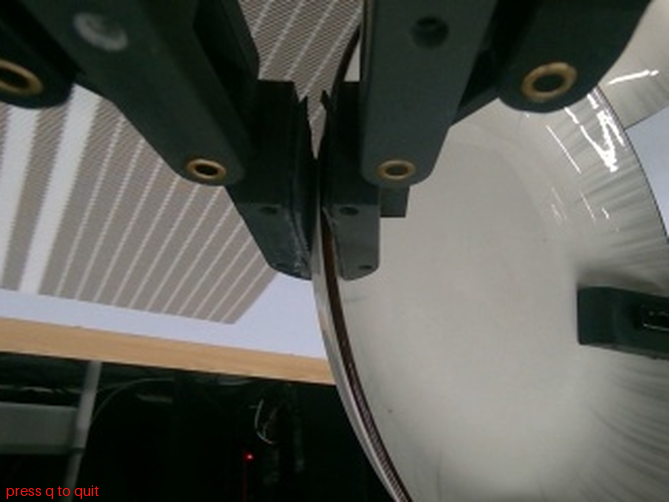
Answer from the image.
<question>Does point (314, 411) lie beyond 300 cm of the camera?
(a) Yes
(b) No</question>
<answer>(b)</answer>
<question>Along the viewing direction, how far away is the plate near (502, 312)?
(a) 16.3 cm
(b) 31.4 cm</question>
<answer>(a)</answer>
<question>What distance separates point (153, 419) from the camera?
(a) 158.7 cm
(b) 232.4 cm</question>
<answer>(a)</answer>
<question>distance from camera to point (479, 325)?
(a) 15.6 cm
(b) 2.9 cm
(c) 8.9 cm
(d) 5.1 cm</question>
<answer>(a)</answer>
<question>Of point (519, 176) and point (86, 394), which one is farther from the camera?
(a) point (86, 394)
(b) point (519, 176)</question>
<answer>(a)</answer>
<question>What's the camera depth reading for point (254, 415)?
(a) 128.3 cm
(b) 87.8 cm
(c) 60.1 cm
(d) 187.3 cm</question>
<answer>(d)</answer>
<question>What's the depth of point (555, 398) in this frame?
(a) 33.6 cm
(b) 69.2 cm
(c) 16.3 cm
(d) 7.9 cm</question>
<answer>(c)</answer>
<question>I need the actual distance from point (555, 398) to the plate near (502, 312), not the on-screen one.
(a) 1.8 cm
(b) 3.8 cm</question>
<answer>(b)</answer>
